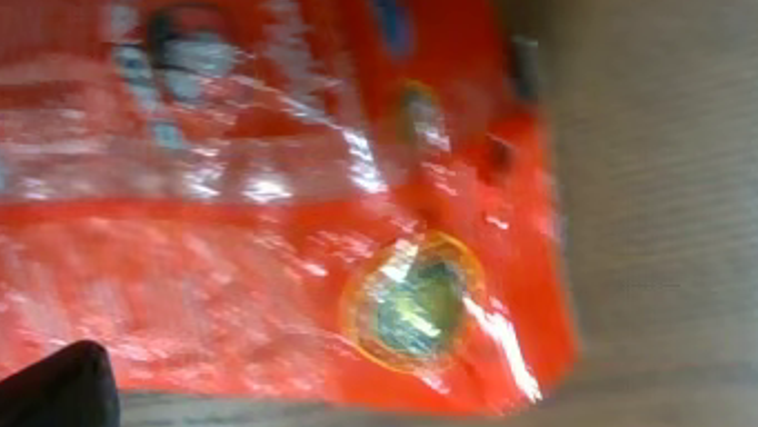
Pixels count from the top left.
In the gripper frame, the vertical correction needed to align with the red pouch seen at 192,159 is 15 millimetres up.
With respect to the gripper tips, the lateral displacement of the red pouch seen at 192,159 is 45 millimetres left.
